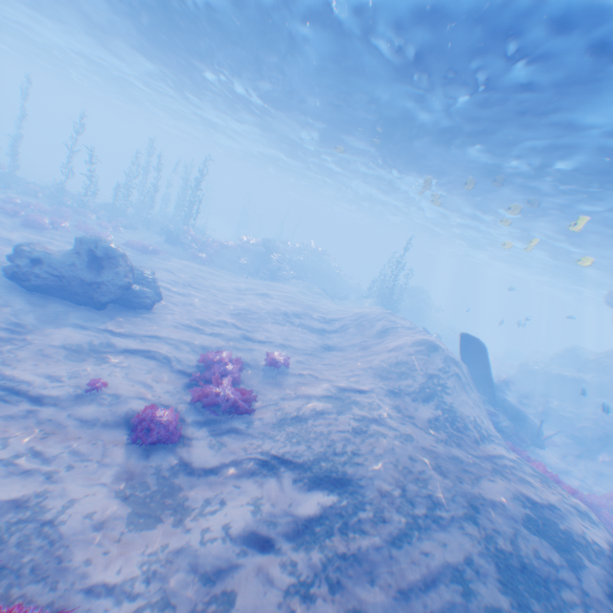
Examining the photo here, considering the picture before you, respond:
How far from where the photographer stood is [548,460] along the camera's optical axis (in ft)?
54.7

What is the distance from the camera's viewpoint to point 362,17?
1027 cm

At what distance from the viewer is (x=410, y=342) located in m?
13.3

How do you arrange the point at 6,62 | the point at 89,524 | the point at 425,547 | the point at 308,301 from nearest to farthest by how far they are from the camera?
the point at 89,524
the point at 425,547
the point at 308,301
the point at 6,62

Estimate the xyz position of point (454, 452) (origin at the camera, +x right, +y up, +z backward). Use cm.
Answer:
(384, -379, -795)

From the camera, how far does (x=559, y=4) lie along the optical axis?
7336 millimetres

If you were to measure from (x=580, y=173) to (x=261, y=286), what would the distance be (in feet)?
60.4

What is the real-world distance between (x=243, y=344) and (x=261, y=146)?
31.0 m

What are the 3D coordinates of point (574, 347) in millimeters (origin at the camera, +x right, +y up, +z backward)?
(26053, -3962, -29828)

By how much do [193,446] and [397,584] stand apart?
4761 mm

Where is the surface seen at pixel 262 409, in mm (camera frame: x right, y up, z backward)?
(-1283, -3031, -9023)

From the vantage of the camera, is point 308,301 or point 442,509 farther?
point 308,301

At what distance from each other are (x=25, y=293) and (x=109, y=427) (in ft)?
23.7

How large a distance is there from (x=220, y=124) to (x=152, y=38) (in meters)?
15.1

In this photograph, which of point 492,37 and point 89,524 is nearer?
point 89,524

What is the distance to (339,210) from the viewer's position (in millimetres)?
67375

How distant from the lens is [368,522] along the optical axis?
18.7 ft

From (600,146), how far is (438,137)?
22.5 feet

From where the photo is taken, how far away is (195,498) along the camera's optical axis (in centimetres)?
587

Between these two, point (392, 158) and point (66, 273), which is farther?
point (392, 158)

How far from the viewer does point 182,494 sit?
19.3 feet

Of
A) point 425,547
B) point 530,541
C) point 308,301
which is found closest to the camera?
point 425,547

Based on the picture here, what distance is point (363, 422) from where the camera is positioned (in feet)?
27.4
